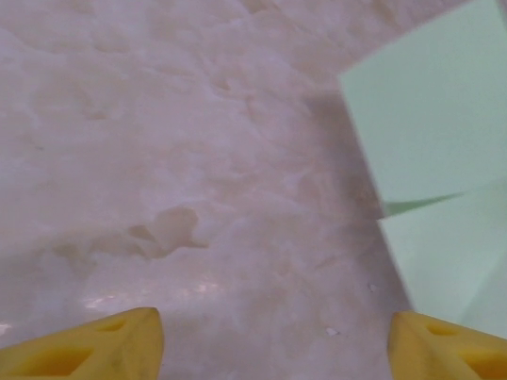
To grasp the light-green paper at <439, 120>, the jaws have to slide right.
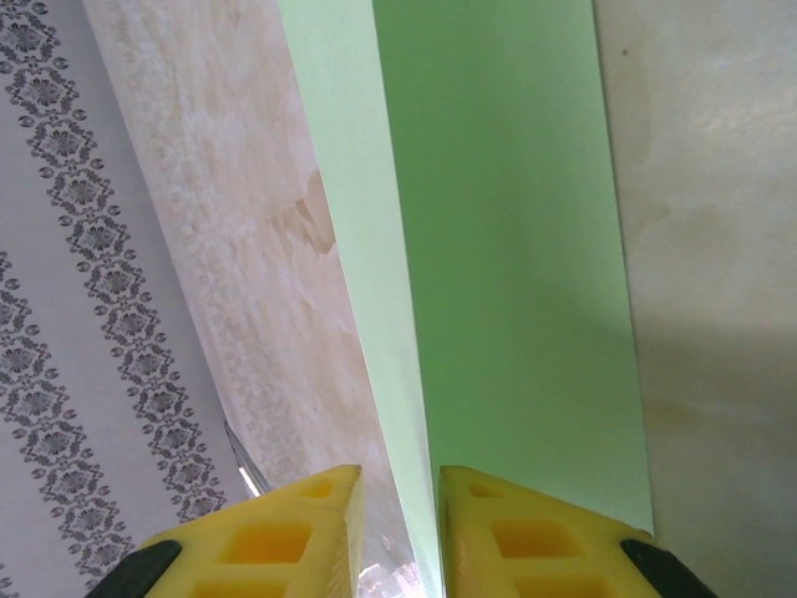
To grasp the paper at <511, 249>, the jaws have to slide right.
